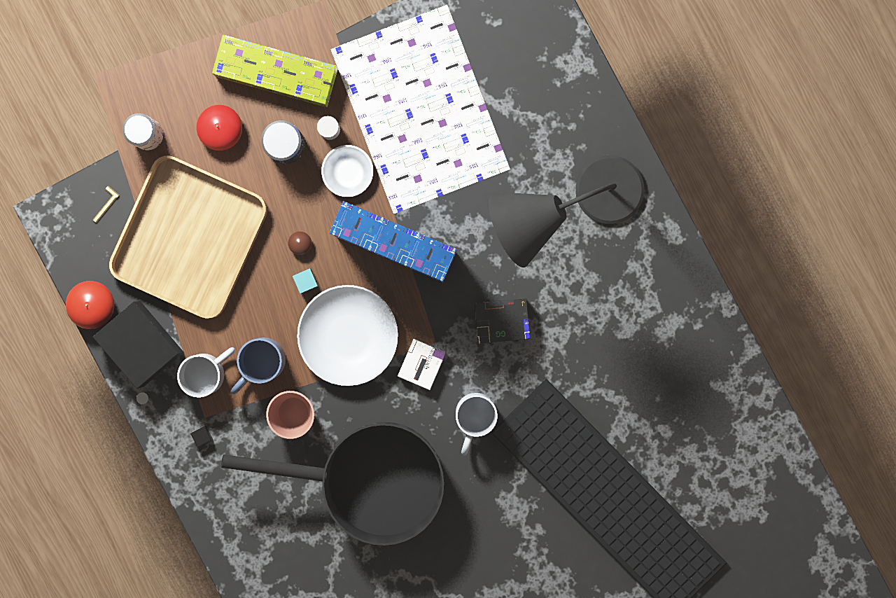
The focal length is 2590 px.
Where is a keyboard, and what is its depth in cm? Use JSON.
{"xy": [607, 496], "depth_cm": 434.2}
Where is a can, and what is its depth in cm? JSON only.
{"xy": [283, 142], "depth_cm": 423.3}
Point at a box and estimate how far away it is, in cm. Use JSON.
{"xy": [393, 241], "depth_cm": 408.6}
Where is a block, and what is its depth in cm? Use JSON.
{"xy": [305, 281], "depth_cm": 432.3}
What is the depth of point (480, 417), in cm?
435.2
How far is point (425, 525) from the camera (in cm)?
424.1
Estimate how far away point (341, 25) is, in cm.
499.5
